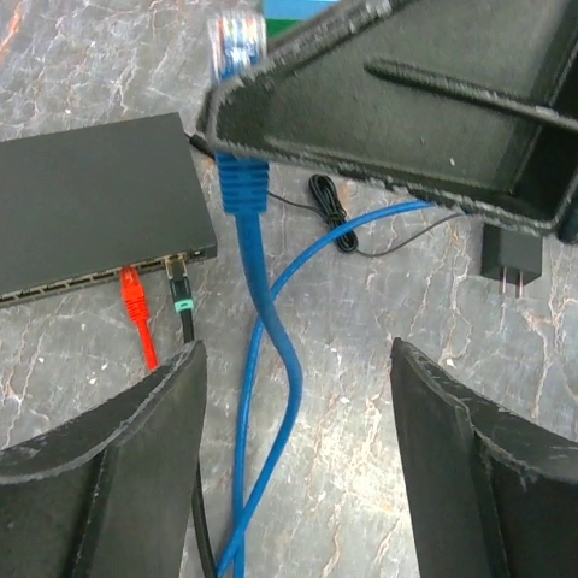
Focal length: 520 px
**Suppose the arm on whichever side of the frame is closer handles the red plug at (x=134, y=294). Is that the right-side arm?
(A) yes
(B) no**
(B)

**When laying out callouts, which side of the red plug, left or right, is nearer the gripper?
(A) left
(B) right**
(B)

